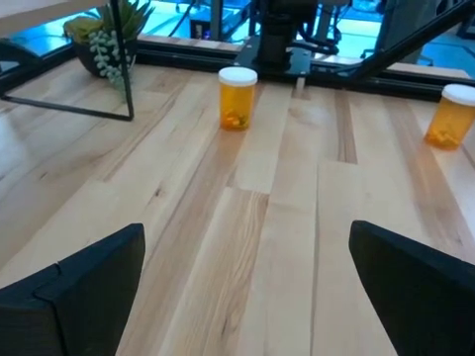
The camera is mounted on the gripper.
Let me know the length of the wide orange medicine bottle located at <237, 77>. roughly 0.075 m
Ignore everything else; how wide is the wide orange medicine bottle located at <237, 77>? roughly 0.040 m
